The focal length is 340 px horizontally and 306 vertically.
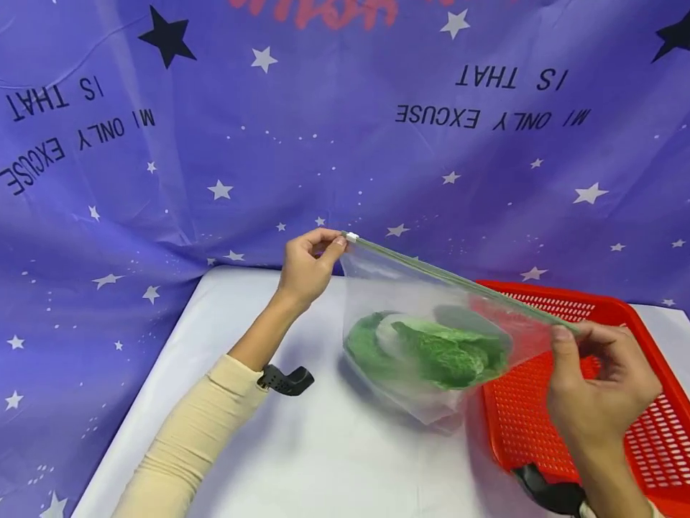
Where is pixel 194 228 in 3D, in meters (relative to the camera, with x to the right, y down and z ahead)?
(-0.290, -0.065, 0.622)

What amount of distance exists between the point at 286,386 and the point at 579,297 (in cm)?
56.9

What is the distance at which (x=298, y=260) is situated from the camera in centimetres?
40.5

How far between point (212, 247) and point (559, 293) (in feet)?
2.227

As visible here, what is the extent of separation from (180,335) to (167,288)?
0.378 feet

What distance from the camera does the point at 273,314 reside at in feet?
1.263

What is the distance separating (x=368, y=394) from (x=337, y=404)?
0.055 meters

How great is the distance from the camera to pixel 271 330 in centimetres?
38.4

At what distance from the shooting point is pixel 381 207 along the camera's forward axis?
0.628 meters

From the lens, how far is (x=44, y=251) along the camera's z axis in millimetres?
360

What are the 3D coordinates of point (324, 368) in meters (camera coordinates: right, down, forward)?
(-0.037, 0.219, 0.607)

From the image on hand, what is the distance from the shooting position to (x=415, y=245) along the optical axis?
0.719 metres

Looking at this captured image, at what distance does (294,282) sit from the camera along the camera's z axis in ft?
1.309

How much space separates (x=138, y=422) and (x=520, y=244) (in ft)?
2.539

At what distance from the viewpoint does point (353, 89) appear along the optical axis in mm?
474

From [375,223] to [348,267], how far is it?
220 millimetres

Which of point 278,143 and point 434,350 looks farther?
point 278,143

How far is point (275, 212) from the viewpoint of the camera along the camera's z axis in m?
0.636

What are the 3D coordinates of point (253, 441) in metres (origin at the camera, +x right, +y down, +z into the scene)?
(-0.143, 0.317, 0.513)

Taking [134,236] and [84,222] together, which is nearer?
[84,222]
